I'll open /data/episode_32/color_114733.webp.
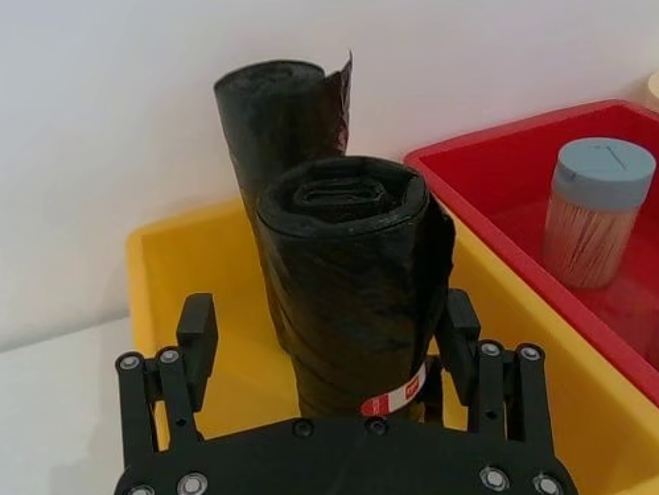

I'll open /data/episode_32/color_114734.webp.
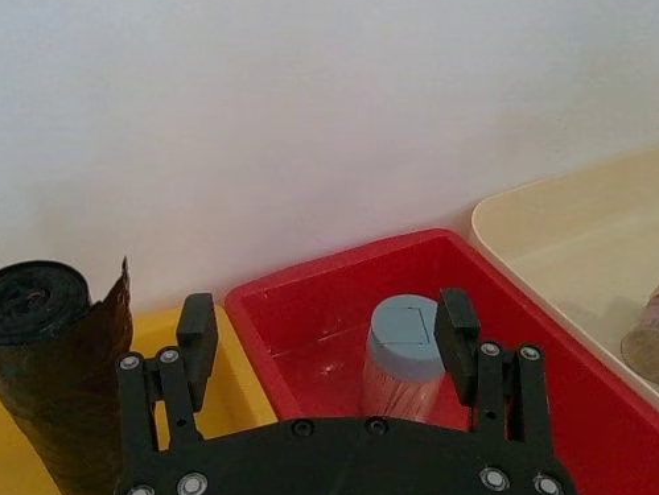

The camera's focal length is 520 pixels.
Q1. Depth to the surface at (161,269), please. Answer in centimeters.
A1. 32.0 cm

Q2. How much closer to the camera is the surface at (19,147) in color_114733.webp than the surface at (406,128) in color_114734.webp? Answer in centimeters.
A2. 6.1 cm

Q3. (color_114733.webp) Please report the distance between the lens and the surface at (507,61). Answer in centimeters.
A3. 36.2 cm

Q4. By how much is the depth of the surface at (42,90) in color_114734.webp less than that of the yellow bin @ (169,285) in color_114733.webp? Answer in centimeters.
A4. 9.3 cm

